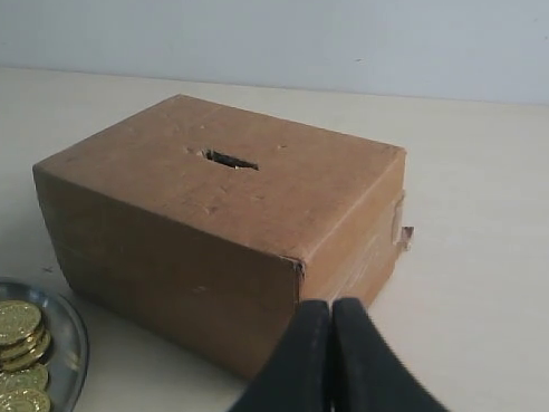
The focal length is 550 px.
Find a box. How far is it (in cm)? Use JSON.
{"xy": [201, 217], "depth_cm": 28.8}
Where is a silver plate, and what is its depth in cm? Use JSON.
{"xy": [67, 362], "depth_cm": 33.4}
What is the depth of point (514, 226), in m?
0.46
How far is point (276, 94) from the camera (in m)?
0.71
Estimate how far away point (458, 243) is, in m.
0.44
